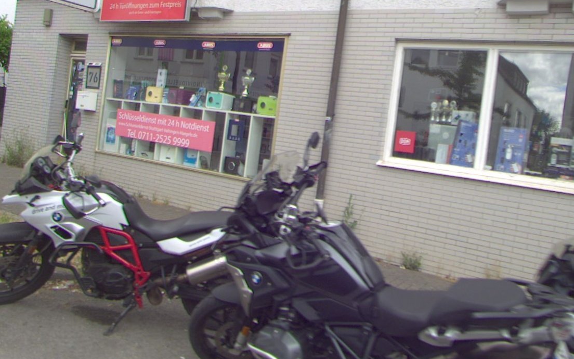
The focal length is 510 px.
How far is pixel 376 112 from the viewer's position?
20.7 ft

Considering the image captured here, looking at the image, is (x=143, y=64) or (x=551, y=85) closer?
(x=551, y=85)

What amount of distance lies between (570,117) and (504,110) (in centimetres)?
104

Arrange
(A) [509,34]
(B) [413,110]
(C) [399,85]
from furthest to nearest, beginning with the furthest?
(B) [413,110], (C) [399,85], (A) [509,34]

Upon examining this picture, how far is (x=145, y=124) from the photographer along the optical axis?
876cm

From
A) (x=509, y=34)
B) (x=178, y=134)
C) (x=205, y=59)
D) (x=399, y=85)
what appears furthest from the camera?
(x=205, y=59)

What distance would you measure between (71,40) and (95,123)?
6.72 ft

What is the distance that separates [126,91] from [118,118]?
999 mm

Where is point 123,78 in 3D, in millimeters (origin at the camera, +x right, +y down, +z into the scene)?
(-2995, -1799, 9629)

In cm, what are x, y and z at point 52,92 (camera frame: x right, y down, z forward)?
(-451, -162, 1021)

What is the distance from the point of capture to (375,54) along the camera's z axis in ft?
20.7

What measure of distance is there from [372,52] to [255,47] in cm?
188

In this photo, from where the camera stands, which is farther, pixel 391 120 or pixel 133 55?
pixel 133 55

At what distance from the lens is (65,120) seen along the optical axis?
10395mm

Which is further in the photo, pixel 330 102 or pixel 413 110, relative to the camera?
pixel 413 110

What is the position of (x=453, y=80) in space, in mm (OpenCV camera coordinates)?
(3148, -1793, 9363)

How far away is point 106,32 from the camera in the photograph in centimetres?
931

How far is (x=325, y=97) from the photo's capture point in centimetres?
680

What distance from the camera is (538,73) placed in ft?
27.8

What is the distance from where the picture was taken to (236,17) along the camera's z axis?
7610mm

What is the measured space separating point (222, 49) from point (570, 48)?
15.7ft

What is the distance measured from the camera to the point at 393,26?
20.3 ft

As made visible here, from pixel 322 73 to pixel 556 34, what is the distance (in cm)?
289
